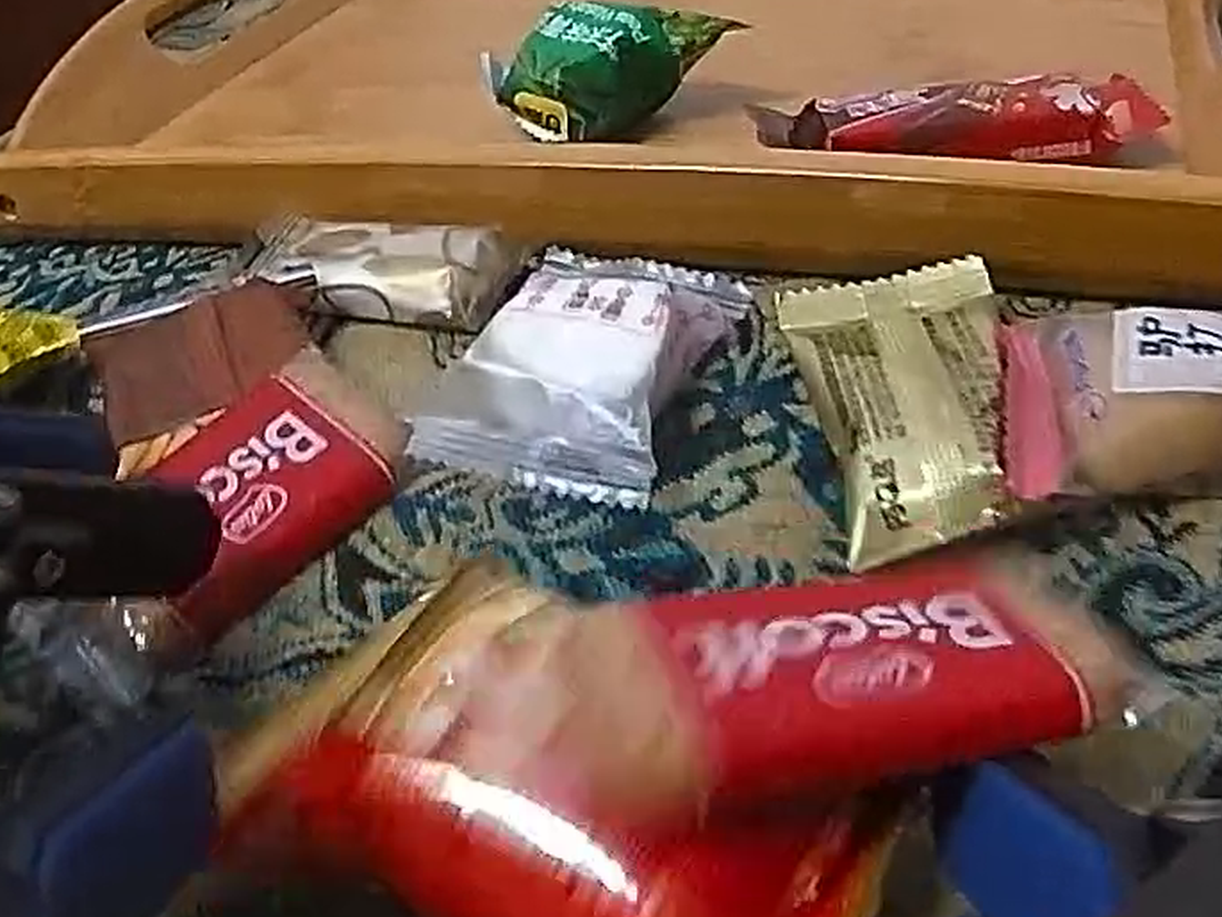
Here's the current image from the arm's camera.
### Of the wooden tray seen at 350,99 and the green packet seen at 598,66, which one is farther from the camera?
It would be the wooden tray.

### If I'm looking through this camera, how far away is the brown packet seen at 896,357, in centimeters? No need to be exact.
Depth: 23 centimeters.

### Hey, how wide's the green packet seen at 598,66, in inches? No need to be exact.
It measures about 2 inches.

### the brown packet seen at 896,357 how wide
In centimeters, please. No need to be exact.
Probably around 3 centimeters.

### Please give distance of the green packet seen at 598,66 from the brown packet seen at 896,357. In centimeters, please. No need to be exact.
Straight line: 12 centimeters.

